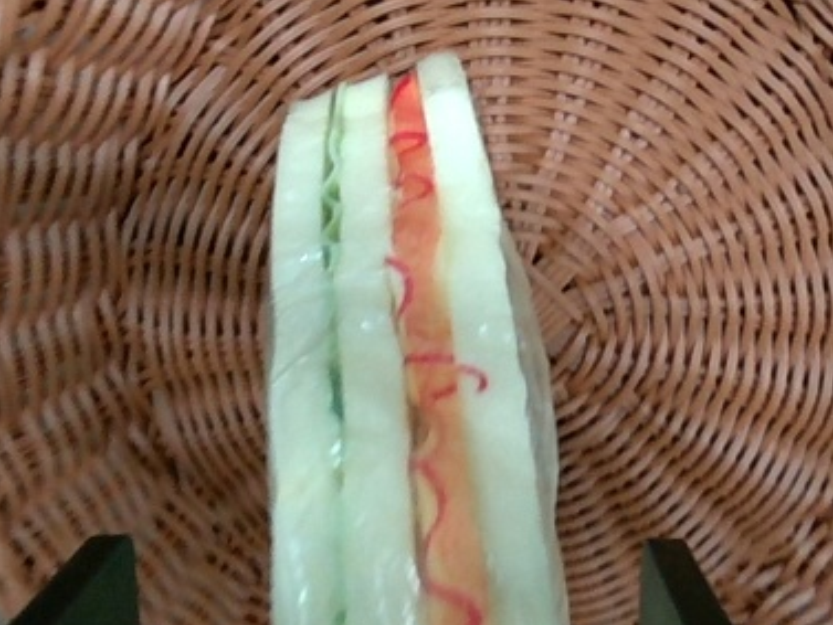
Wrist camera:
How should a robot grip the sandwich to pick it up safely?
Grip it gently from both sides so that it isn't squashed.
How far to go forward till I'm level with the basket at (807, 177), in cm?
7.5 centimeters
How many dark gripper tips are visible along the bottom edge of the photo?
Two gripper tips
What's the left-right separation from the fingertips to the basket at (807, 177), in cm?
10.5 centimeters to the right
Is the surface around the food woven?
Yes, it has a woven wicker pattern.
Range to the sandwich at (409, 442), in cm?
15.4 centimeters
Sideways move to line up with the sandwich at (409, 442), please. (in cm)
0.3 centimeters to the right
